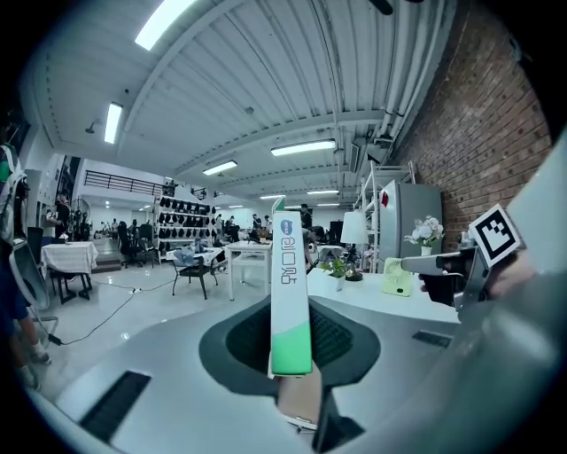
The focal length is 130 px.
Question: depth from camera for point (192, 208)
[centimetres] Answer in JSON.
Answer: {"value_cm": 368.7}

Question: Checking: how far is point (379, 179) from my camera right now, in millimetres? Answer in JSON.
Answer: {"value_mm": 1745}

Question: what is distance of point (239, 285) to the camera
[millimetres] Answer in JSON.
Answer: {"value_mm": 2162}

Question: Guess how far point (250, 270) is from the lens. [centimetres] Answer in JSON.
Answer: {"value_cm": 294.2}

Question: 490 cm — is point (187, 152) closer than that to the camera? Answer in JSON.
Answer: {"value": true}

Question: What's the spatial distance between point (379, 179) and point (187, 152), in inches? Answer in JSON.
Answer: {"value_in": 160.6}

